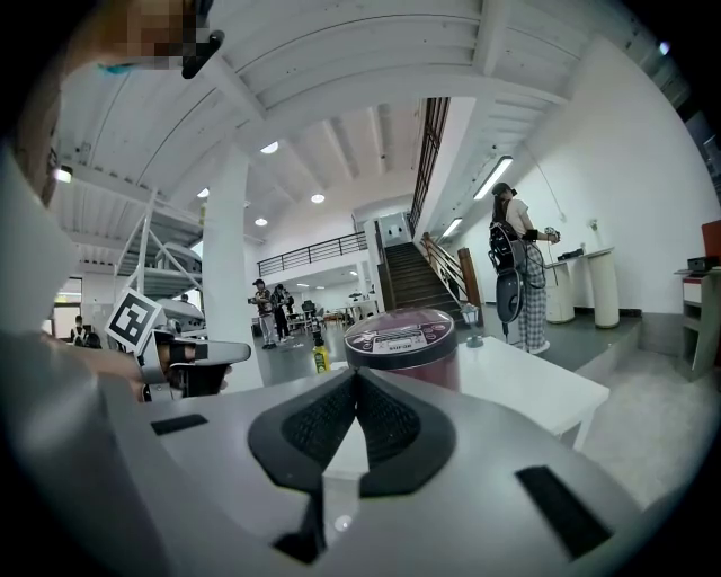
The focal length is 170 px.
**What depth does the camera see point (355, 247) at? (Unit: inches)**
283.3 in

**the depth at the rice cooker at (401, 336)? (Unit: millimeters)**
286 mm

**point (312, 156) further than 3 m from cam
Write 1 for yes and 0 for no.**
1

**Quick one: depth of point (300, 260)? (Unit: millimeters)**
7491 mm

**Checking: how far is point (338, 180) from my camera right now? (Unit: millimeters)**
6900 mm

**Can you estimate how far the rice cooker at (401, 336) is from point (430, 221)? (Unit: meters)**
4.259 m

